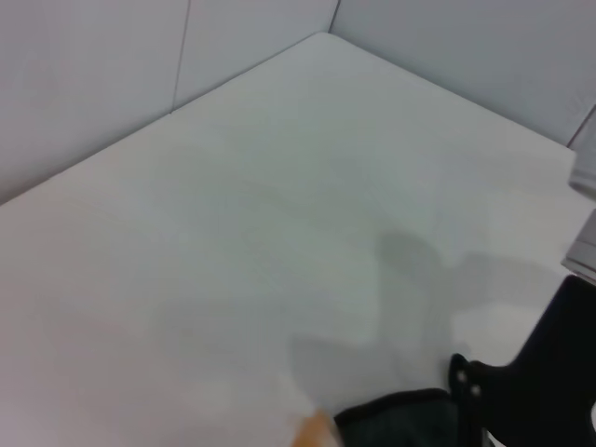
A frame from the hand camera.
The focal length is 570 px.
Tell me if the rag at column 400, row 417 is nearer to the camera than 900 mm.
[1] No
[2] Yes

2

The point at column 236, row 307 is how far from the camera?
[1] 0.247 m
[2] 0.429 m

2

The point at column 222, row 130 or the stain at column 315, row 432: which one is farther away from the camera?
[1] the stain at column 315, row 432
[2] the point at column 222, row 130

2

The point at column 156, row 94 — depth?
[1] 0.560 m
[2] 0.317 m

1

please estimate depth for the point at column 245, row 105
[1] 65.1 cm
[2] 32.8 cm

1

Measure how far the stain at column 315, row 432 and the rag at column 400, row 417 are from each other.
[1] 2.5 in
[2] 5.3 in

1

